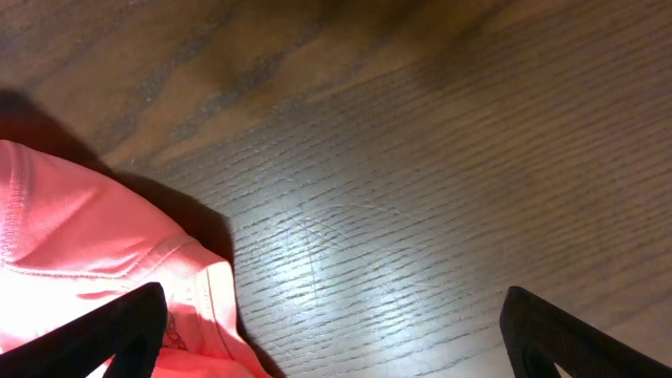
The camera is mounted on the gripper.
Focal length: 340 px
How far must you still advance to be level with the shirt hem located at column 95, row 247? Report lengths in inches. 1.7 inches
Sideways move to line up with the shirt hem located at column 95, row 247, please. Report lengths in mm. 98 millimetres to the left
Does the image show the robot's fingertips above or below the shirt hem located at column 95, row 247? below
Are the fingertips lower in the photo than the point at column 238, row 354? no
